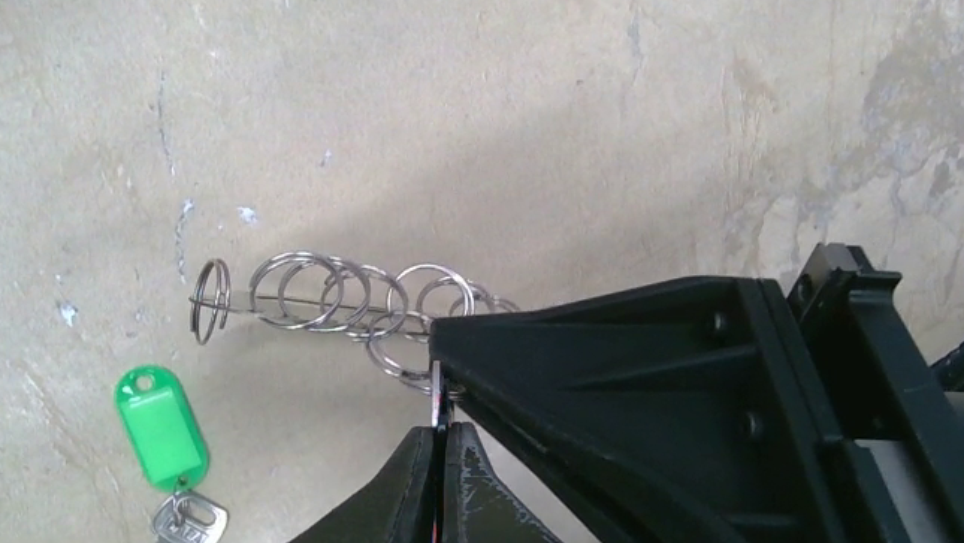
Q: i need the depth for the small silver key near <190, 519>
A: 240 mm
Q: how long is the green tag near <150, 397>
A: 48 mm
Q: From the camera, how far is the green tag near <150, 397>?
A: 233 mm
